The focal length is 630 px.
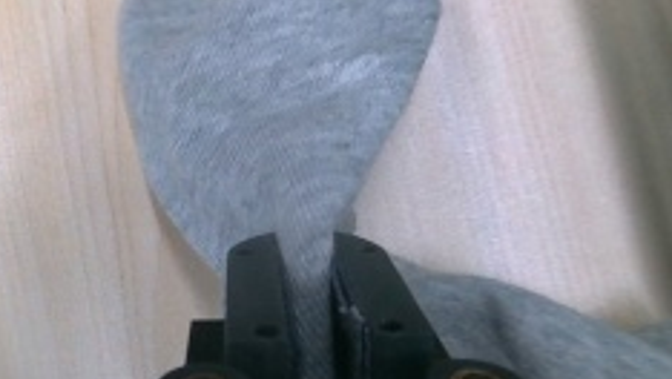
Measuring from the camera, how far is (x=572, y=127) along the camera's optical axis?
0.496 ft

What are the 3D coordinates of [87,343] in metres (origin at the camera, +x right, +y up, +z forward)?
(-0.062, -0.038, 0.146)

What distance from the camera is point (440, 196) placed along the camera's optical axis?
150mm

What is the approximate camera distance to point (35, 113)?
15.1 cm

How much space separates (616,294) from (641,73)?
0.162 ft

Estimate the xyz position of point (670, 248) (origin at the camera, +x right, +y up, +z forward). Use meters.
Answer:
(0.073, -0.014, 0.148)

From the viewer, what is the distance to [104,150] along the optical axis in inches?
5.92

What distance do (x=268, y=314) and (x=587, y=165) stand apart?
98 millimetres

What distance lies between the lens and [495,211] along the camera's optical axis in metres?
0.150

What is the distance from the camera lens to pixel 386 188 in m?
0.150

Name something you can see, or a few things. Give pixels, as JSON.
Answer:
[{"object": "grey cloth", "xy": [285, 78]}]

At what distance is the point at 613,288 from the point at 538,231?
0.020m

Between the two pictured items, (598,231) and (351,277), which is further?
(598,231)

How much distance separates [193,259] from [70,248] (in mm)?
32

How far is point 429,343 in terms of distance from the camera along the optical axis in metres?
0.077

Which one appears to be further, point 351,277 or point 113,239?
point 113,239

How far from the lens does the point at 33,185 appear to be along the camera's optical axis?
0.149 meters
